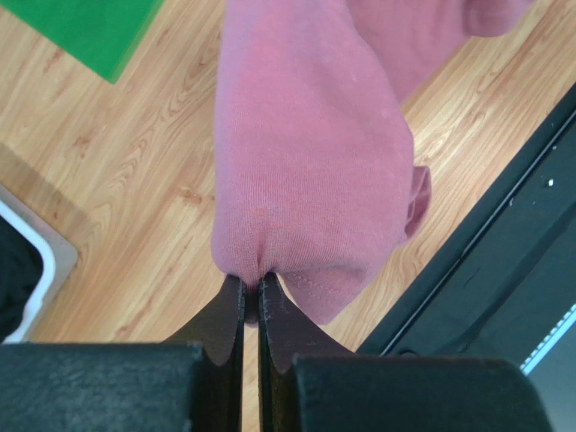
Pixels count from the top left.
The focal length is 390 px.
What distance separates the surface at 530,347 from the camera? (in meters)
I'd say 0.452m.
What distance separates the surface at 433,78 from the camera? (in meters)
I'd say 0.465m.
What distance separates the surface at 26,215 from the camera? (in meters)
I'd say 0.492m.
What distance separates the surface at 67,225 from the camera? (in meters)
I'd say 0.531m.
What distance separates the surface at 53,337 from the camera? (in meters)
I'd say 0.538m.
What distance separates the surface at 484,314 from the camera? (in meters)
I'd say 0.460m.
